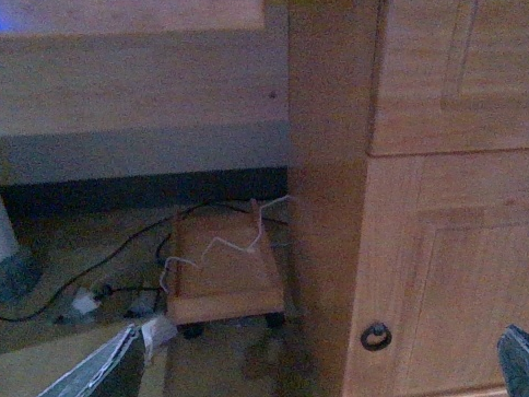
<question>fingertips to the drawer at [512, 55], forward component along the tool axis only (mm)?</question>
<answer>~360 mm</answer>
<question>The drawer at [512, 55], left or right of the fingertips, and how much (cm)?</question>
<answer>Right: 20.4 cm</answer>
